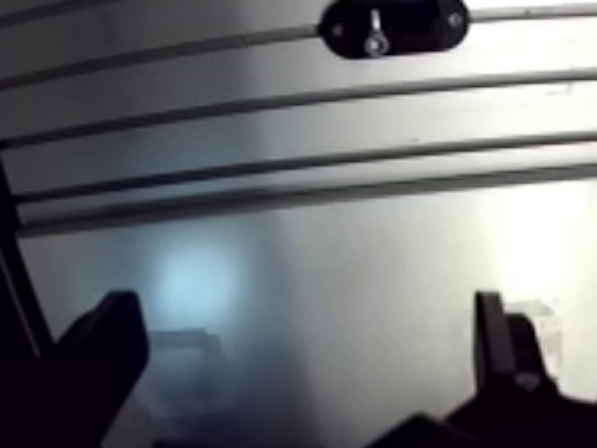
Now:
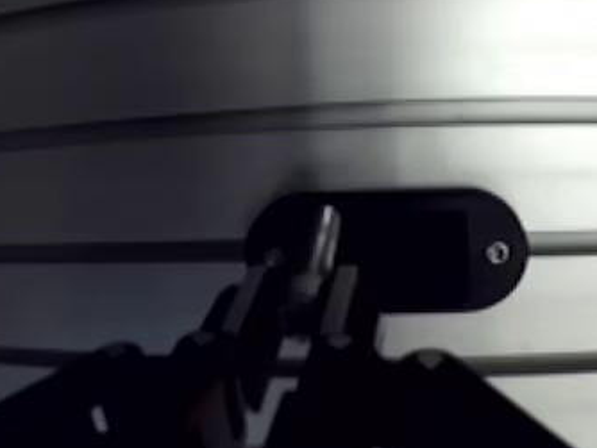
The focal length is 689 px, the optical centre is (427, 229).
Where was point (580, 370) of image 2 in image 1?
[503, 85]
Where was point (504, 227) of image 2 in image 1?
[457, 8]
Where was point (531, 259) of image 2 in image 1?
[471, 24]
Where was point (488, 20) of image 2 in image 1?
out of view
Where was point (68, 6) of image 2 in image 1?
out of view
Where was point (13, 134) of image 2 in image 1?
out of view
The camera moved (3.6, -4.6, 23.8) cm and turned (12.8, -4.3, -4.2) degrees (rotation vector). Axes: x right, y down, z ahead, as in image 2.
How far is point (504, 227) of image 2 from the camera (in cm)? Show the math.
Same point in image 1: (457, 8)
Lens distortion: too large to triangulate
Depth by eye ≈ 24.6 cm
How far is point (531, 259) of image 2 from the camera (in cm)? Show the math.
Same point in image 1: (471, 24)
Lens distortion: too large to triangulate
Depth by eye ≈ 25.8 cm
